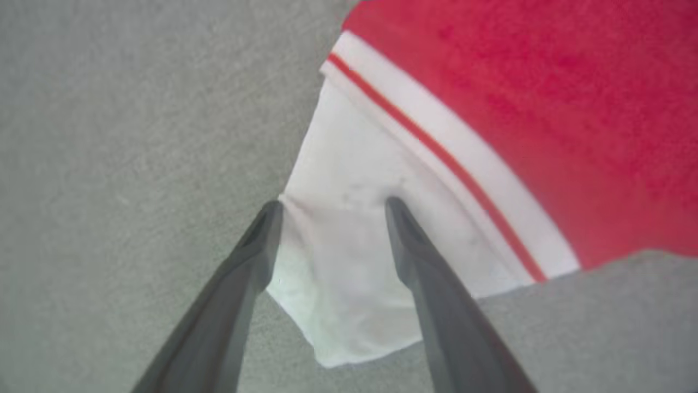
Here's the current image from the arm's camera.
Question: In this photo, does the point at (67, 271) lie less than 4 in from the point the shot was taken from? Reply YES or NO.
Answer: NO

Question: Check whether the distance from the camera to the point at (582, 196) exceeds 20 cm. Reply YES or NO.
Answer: NO

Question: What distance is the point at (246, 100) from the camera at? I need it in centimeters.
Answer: It's roughly 11.6 cm from the lens.

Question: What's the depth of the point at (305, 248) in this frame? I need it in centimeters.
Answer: About 11.7 cm from the camera.

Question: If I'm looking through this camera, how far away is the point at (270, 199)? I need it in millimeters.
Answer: About 119 mm from the camera.

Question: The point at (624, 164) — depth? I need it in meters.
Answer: Roughly 0.096 m.

